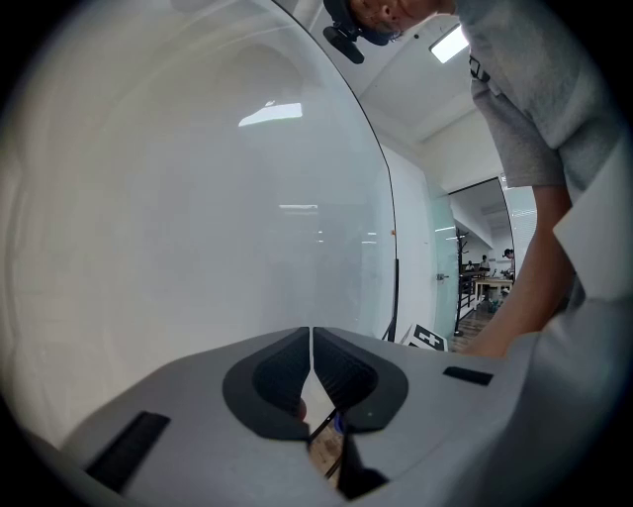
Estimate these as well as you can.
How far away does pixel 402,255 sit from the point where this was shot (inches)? 52.5 in.
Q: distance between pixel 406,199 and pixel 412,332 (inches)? 68.5 in.
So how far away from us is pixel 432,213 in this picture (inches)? 67.1 in.
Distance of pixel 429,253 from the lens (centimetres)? 154.2 cm.
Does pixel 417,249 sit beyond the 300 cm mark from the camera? No.
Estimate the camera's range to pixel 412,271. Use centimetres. 136.9 cm.
